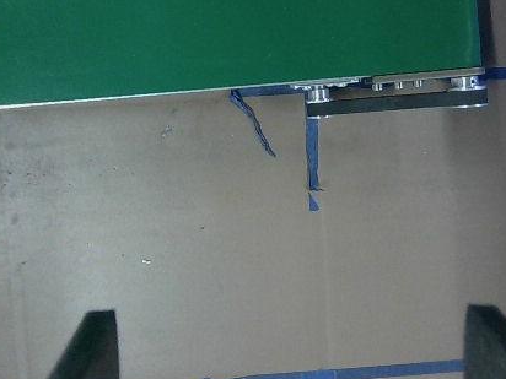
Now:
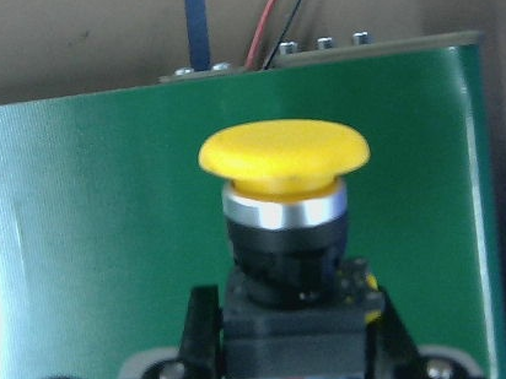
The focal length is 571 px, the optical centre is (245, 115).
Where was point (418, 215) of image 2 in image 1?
out of view
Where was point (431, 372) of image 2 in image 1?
on the gripper
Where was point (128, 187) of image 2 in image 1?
out of view
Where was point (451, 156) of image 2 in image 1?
out of view
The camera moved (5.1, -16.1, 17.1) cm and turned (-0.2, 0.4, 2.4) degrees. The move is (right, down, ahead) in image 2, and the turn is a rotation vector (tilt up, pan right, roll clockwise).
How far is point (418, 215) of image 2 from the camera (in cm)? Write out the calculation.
Same point in image 1: out of view, so can't triangulate
Estimated depth ≈ 22.0 cm
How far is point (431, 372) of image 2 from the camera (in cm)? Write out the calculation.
Same point in image 1: it moves with the camera, so can't triangulate
Estimated depth ≈ 11.0 cm
